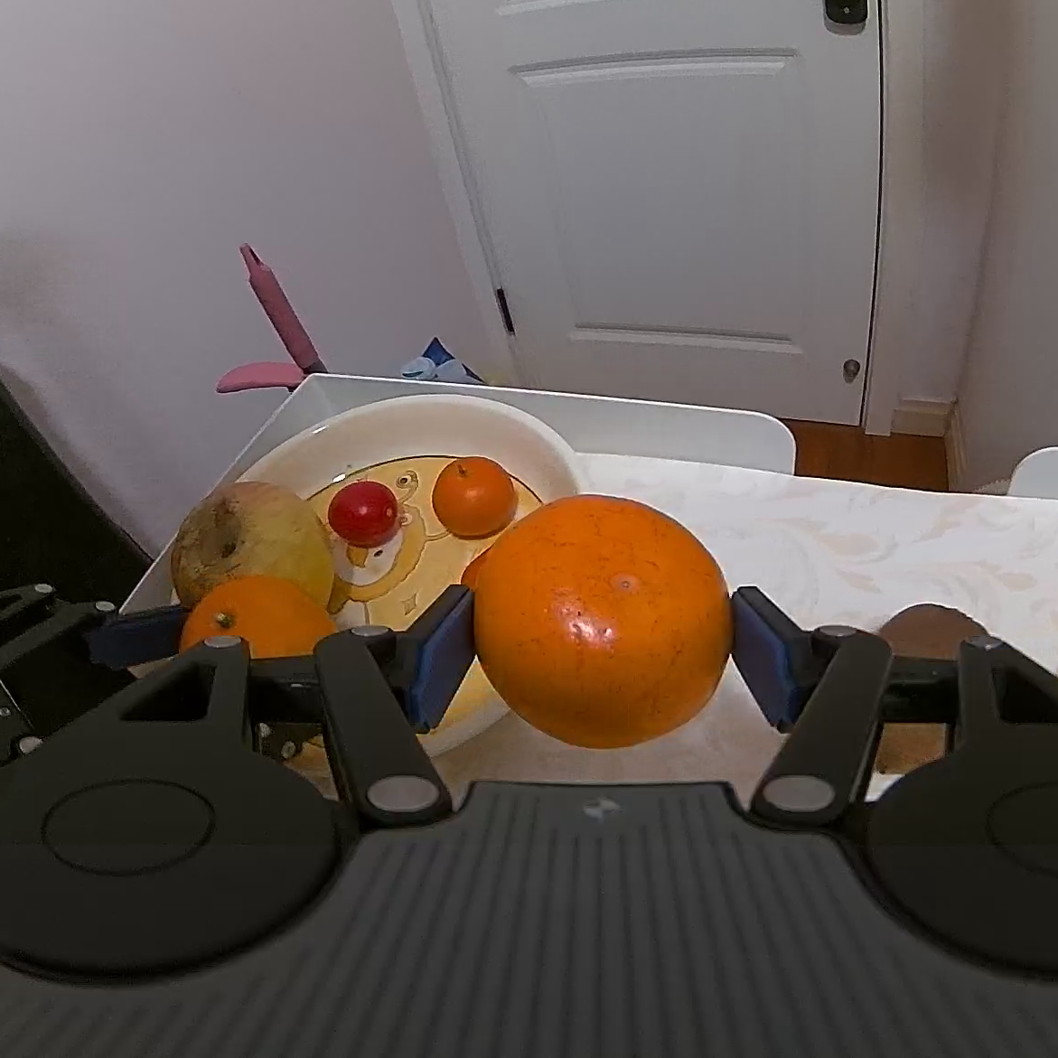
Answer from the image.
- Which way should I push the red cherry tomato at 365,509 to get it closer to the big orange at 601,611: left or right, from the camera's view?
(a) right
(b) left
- a
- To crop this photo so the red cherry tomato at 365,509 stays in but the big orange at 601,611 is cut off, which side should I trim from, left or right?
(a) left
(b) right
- b
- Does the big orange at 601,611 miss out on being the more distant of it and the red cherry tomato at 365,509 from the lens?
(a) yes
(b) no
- a
